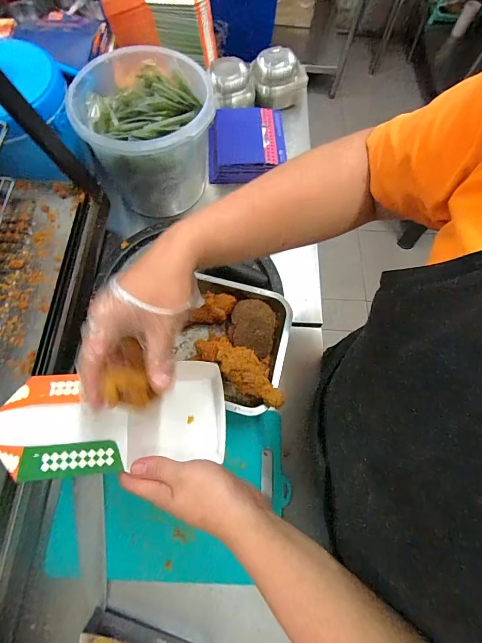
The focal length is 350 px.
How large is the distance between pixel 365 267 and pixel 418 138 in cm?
132.8

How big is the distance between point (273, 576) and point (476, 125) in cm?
39.8

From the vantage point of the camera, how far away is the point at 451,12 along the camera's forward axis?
1.852 meters

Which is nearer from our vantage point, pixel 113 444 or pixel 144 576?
pixel 113 444

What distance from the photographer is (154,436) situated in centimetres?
43.4

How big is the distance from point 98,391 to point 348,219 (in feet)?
1.081

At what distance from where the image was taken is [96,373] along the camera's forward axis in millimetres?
327

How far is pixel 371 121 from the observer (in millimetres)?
2305

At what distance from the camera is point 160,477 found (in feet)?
1.240

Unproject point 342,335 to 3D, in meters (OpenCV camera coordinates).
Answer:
(0.451, 0.049, 1.559)

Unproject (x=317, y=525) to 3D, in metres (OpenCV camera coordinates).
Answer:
(0.117, 0.311, 0.566)

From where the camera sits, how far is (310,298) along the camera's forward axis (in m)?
0.714

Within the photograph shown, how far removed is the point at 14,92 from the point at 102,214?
0.731 ft

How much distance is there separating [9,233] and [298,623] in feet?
2.197

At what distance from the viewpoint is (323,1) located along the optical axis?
6.130 feet

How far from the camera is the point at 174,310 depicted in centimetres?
32.8

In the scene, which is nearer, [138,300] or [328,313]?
[138,300]

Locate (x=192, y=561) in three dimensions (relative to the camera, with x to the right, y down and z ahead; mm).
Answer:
(-75, 362, 560)

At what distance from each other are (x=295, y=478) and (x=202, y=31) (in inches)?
40.13

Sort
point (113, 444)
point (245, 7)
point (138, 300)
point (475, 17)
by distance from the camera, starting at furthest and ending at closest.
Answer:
point (475, 17)
point (245, 7)
point (113, 444)
point (138, 300)

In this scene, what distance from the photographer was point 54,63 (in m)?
0.606

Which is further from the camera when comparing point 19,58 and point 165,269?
point 19,58

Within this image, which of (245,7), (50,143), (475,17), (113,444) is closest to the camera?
(113,444)
